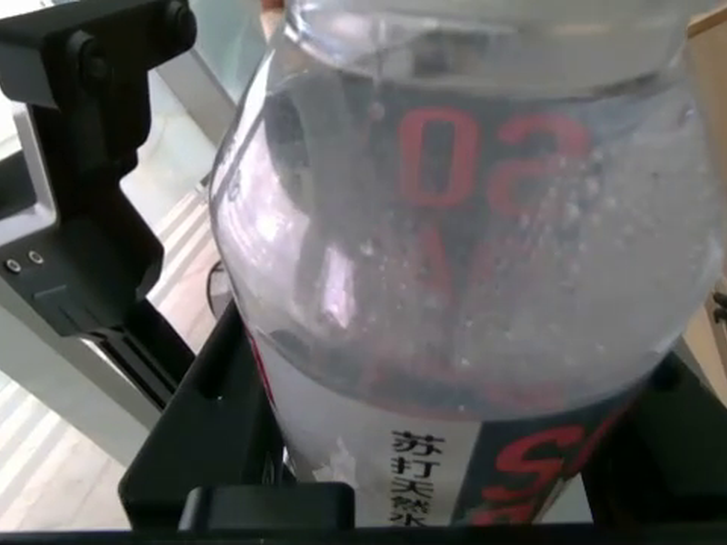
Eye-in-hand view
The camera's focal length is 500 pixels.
(1) distance from the spot at (38, 241) to the spot at (59, 264) in mm?
Solution: 14
(2) Given 100 millimeters, is the spot at (38, 241) nearer the camera than that?
Solution: no
(3) Find the distance between the spot at (108, 140) and the camera. Answer in mm.
Solution: 189
(4) What depth would a depth sensor at the camera report for the spot at (34, 256) in mm?
Solution: 221
(5) If I'm looking through this camera, how far away is the spot at (59, 264) in mm?
Solution: 223
(6) the depth at the spot at (102, 297) in mm?
Solution: 237
(7) In this picture, how far from the camera is the spot at (112, 286) in mm?
Solution: 235
(8) how far is it the spot at (112, 286) to the spot at (34, 256)
Answer in mm.
Solution: 35
